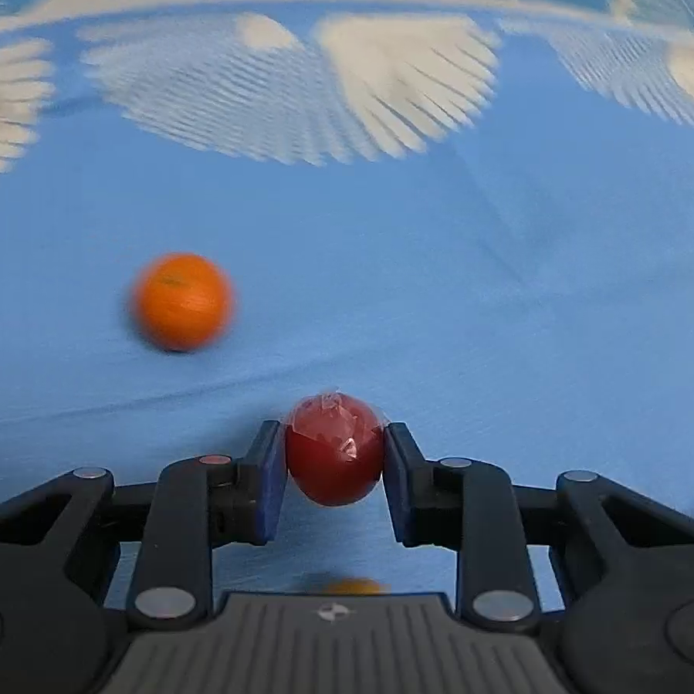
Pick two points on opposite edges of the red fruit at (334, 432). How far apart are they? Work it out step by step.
Real size ≈ 2.9 cm
Endpoints: (334, 392), (334, 506)
Apparent size = 506 − 392 = 114 px
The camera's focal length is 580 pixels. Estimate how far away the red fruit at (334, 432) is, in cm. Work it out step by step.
Depth = focal length × real size ÷ apparent size = 580 × 2.9 ÷ 114 = 14.8 cm
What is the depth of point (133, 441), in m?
0.20
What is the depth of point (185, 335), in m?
0.21
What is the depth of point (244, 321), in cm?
23.7
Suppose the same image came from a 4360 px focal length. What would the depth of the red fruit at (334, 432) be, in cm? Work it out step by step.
Depth = focal length × real size ÷ apparent size = 4360 × 2.9 ÷ 114 = 110.9 cm
